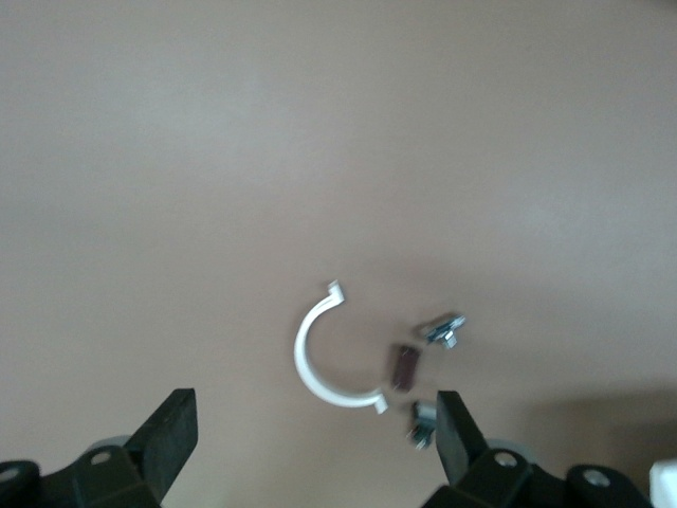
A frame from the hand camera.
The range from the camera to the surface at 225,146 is 553 mm.
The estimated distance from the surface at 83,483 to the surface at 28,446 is 714 mm.
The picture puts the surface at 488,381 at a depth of 602 mm.
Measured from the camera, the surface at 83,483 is 98 mm away.
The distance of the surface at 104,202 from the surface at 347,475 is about 538 mm.
